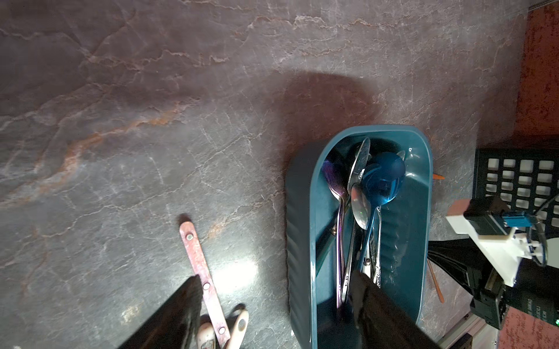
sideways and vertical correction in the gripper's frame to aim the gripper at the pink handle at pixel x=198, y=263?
68 mm to the left / 54 mm down
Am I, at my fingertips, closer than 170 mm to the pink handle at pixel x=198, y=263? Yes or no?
yes
